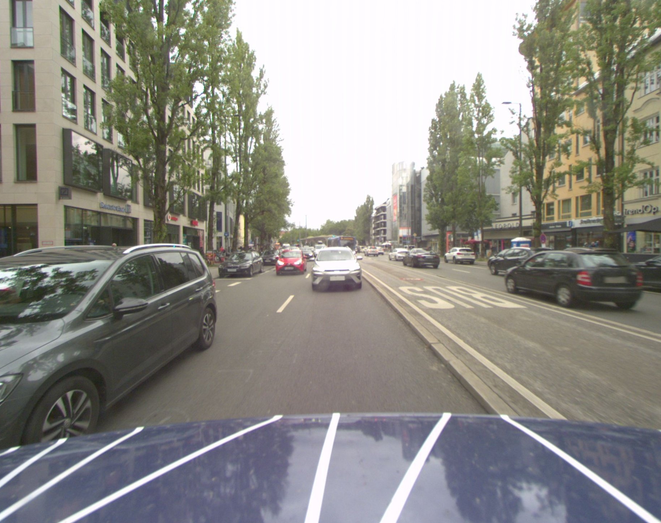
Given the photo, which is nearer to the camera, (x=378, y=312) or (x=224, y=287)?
(x=378, y=312)

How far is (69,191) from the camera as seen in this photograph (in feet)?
59.6

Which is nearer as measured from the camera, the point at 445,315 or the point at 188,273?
the point at 188,273

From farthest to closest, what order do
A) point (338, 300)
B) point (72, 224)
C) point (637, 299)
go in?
point (72, 224)
point (338, 300)
point (637, 299)

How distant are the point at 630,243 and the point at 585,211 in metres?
5.40

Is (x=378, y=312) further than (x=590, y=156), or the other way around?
(x=590, y=156)

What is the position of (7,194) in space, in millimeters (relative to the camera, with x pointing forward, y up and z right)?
(17901, 3642, -17327)

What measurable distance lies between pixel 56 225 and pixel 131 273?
1927 centimetres

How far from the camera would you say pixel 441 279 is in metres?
15.0

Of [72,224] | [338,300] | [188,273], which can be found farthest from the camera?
[72,224]

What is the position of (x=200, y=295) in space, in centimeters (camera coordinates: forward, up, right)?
(512, -52, -200)

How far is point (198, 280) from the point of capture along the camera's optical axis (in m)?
5.26

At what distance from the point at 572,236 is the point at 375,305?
31329mm

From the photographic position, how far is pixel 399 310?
25.9 feet

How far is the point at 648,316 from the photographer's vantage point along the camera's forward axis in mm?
6536

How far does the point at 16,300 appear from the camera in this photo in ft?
12.4

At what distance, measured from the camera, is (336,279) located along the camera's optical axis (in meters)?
11.6

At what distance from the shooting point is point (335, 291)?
1203 centimetres

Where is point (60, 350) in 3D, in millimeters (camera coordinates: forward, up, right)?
(2556, -664, -2041)

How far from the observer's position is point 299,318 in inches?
308

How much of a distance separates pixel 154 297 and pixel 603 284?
808cm

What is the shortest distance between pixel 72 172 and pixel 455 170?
41.8 metres

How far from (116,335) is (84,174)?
38932 mm
